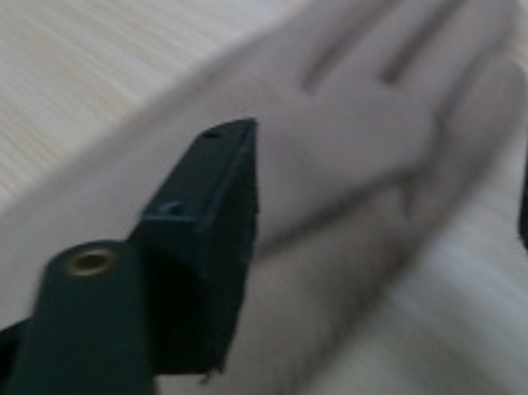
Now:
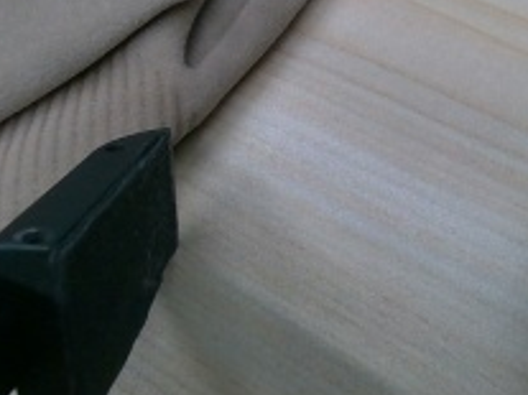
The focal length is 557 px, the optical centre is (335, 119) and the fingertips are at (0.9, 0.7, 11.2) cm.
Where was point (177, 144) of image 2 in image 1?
[392, 269]
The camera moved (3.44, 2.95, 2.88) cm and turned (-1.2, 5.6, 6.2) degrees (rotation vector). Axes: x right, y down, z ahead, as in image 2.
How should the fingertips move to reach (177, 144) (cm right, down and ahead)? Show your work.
In image 1: (392, 269)
Lens distortion: small
Without the rotation = (392, 269) rotated by (1.2, -5.6, -6.2) degrees = (352, 252)
Shift in x = 352 - 177 = 175 px
Pixels from centre = 352 - 335 = 17 px
Depth = (focal length * move right - pixels from centre * move ahead) / shift = (557 * 3.44 - 17 * 2.88) / 175 = (1916.08 - 48.96) / 175 = 1867.12 / 175 = 10.7 cm
Right of the camera = (x - centre x) * depth / focal length = (177 - 335) * 10.7 / 557 = -3.0 cm
Down from the camera = (y - centre y) * depth / focal length = (144 - 119) * 10.7 / 557 = 0.5 cm
Offset = (right, down, depth) - fingertips = (-3.0, 0.5, 10.7) - (0.9, 0.7, 11.2) = (-3.9, -0.2, -0.5) cm
Would closing now pinch that exact spot? maybe
